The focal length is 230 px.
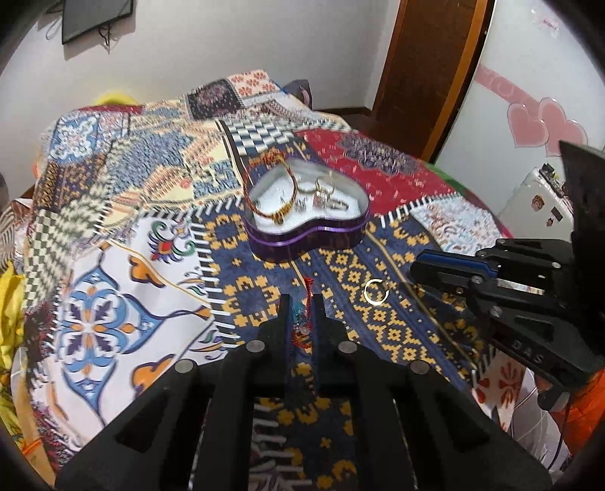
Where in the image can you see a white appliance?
(543, 204)

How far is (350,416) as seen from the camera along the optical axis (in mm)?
107

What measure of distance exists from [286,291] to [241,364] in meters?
0.099

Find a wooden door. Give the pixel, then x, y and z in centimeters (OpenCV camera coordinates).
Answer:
[428, 67], at (94.9, -133.9, 118.9)

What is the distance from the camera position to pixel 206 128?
290 mm

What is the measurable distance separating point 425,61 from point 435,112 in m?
0.443

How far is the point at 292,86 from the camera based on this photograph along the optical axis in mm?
1214

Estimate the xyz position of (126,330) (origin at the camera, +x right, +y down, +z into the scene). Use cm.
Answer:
(-11.8, 5.8, 11.4)

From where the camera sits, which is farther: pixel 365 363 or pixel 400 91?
pixel 400 91

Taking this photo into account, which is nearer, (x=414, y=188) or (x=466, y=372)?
(x=466, y=372)

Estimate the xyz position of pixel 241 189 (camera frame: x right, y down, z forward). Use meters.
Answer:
(-0.065, -0.057, 0.234)

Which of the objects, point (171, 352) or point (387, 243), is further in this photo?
point (387, 243)

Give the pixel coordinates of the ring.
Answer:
(376, 291)

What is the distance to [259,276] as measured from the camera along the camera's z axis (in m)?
0.174

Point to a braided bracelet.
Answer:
(281, 210)

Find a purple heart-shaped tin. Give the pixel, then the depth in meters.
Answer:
(303,242), 0.173 meters

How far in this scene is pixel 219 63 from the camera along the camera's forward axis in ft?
3.204

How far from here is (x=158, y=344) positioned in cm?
11.3

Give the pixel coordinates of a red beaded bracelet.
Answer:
(307, 320)

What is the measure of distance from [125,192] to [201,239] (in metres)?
0.134

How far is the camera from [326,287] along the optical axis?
16.9cm

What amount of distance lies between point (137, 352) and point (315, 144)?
0.291m

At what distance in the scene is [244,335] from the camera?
140mm
